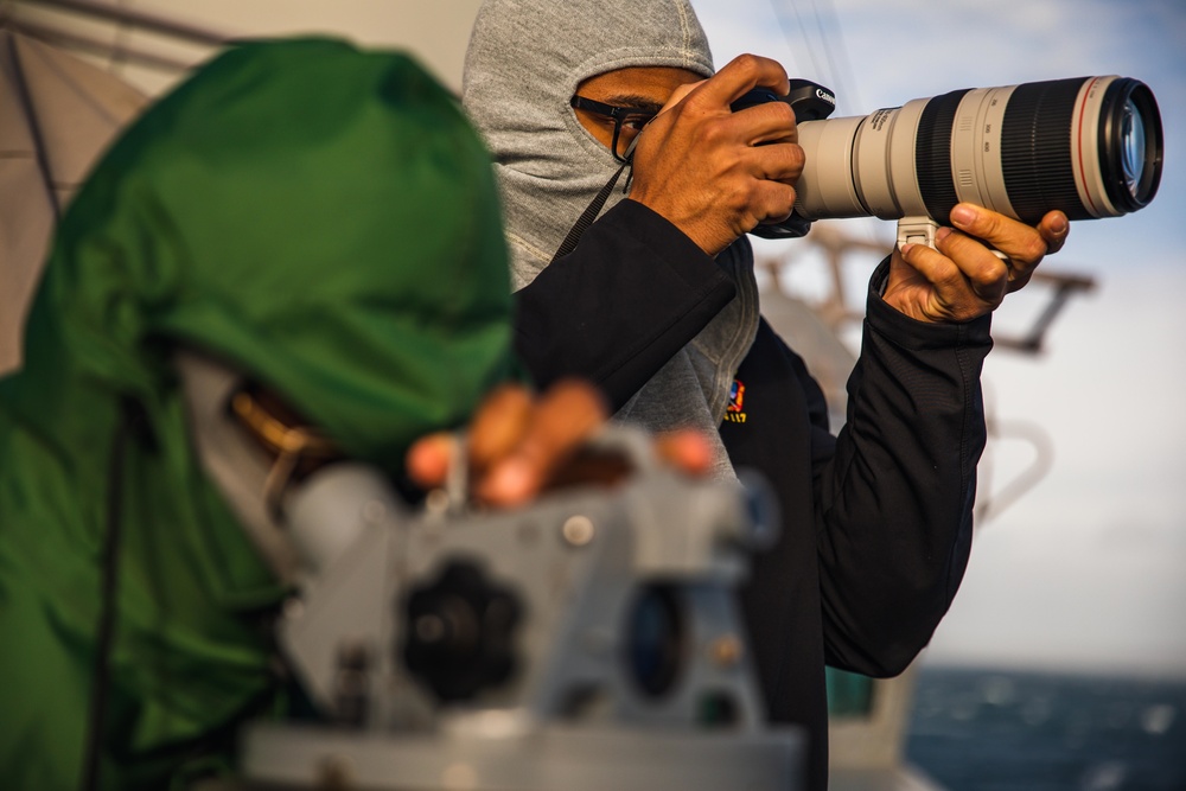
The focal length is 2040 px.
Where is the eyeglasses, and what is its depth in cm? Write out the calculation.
Position in the image: (620, 122)
Edge pixels: (573, 96), (636, 134)
Size in the image = sqrt((636 - 573)^2 + (134 - 96)^2) = 74 px
Real size: about 5.1 cm
Depth = focal length * real size / size in the image = 2040 * 5.1 / 74 = 140.6 cm
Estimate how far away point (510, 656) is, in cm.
83.7
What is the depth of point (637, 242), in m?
1.273
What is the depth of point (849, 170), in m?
1.373
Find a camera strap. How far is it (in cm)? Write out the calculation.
Position in the image: (594, 206)
Edge pixels: (550, 265), (637, 138)
Size in the image = sqrt((637 - 550)^2 + (265 - 138)^2) = 154 px
Real size: about 10.6 cm
Depth = focal length * real size / size in the image = 2040 * 10.6 / 154 = 140.4 cm
